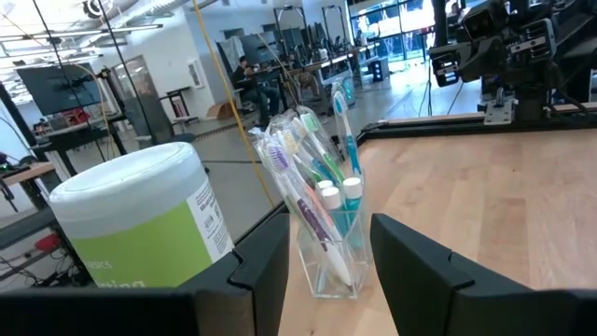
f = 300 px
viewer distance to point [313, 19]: 17.4 ft
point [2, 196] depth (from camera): 6.9 ft
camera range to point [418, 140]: 2.4 ft
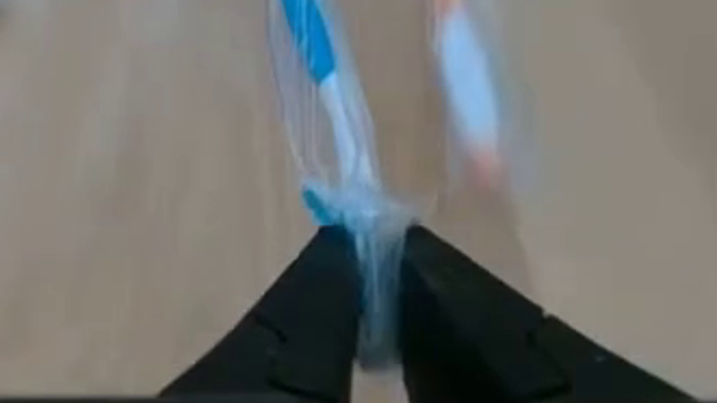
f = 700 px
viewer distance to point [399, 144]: 0.7 ft
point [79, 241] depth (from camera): 0.7 ft
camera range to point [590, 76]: 0.7 ft
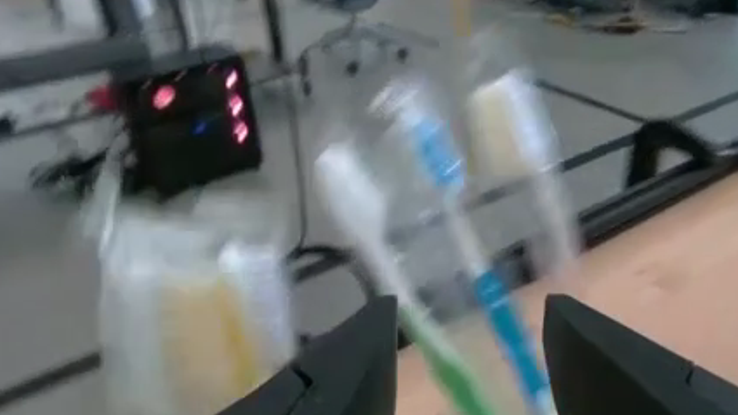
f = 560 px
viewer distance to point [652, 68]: 10.1 ft
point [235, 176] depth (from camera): 7.7 ft
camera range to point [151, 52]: 7.4 ft
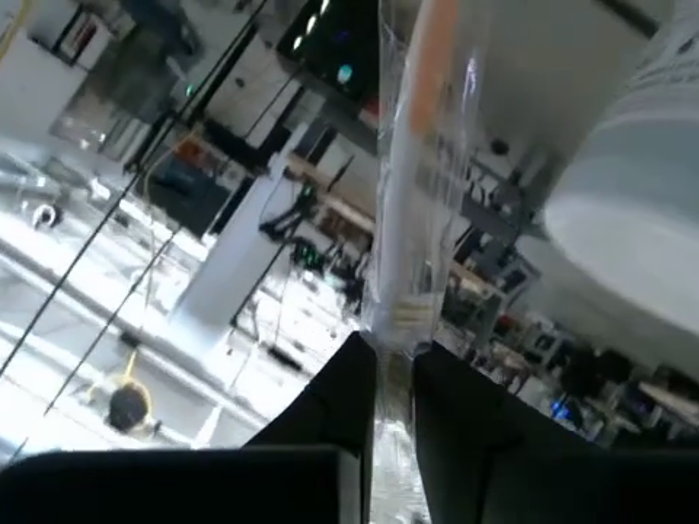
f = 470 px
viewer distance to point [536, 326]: 18.1 ft
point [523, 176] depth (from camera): 9.8 ft
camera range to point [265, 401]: 11.6 ft
